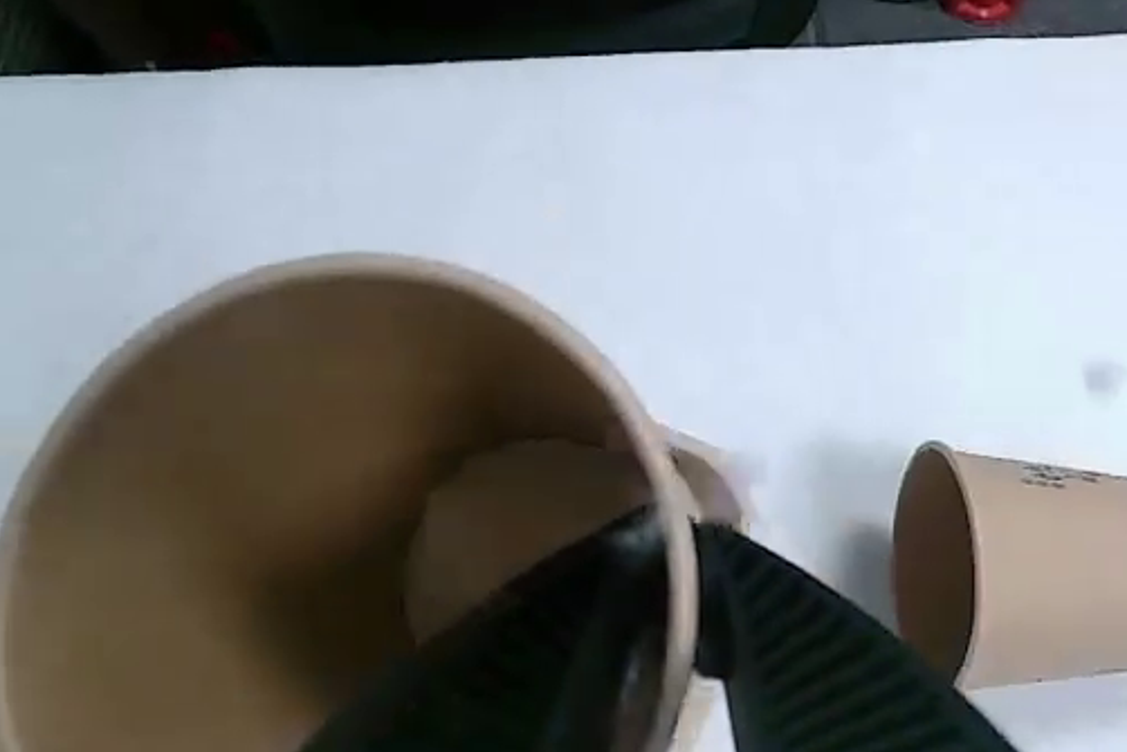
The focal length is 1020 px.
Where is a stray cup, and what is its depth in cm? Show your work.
Position in the image: (1074, 564)
Endpoints: (1054, 678), (1089, 472)
Size in pixels = sqrt((1089 - 1054)^2 + (678 - 472)^2) = 209 px
Physical size: about 5.8 cm
Distance = focal length * physical size / size in pixels = 1020 * 5.8 / 209 = 28.3 cm
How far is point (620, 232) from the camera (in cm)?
38.1
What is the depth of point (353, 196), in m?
0.388
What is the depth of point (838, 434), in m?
0.350
